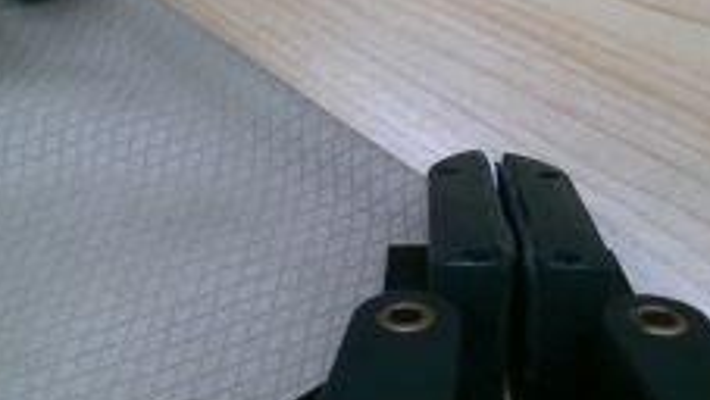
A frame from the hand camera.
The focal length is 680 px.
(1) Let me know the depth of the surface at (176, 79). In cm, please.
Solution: 13.5 centimeters
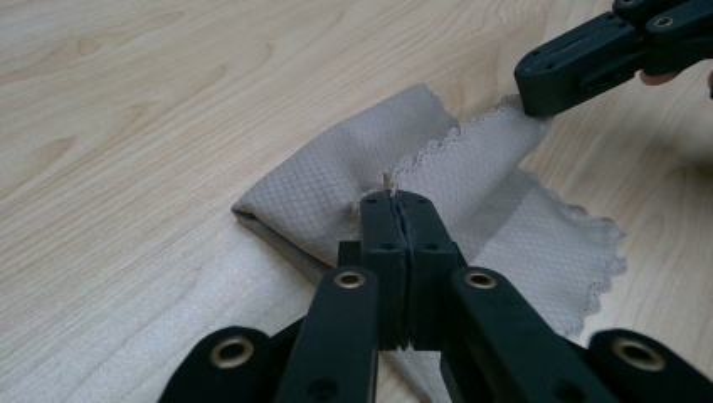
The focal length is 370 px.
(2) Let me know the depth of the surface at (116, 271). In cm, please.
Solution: 13.5 centimeters
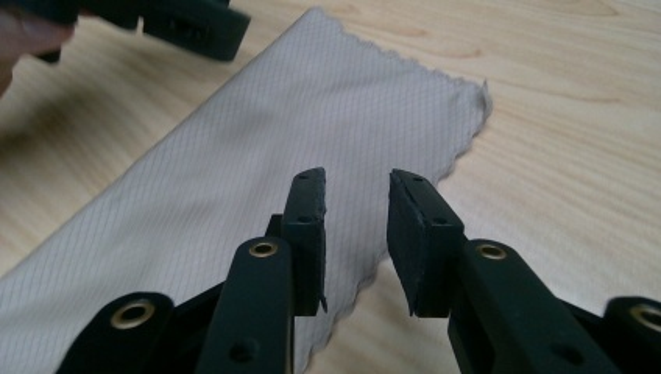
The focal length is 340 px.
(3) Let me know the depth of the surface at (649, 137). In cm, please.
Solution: 14.1 centimeters
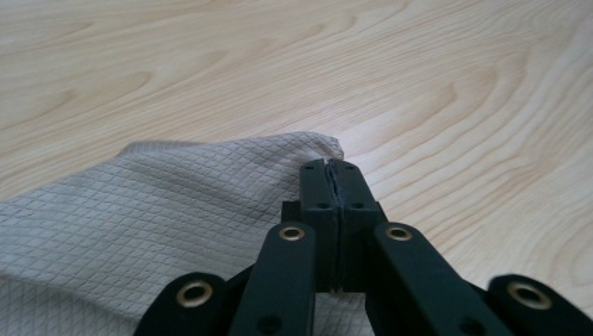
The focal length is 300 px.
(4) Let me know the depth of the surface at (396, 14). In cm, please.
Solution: 26.4 centimeters
